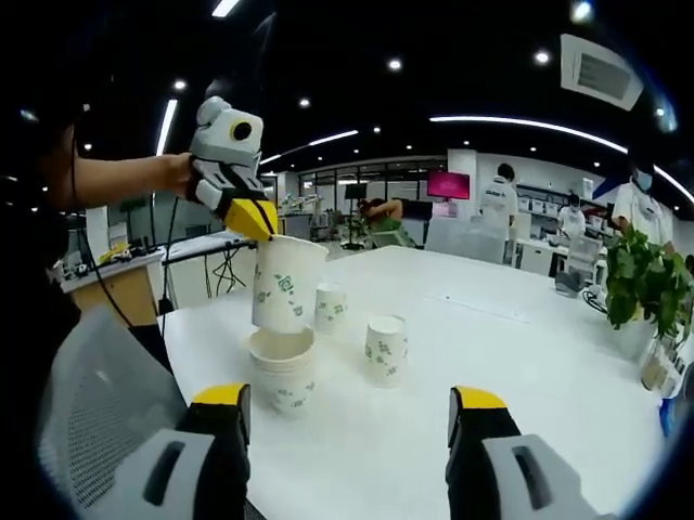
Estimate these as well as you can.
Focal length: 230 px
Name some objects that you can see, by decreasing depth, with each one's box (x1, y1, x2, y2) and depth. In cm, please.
pink monitor screen: [427, 171, 470, 199]; 274.0 cm
gray mesh chair: [369, 231, 410, 248]; 208.1 cm

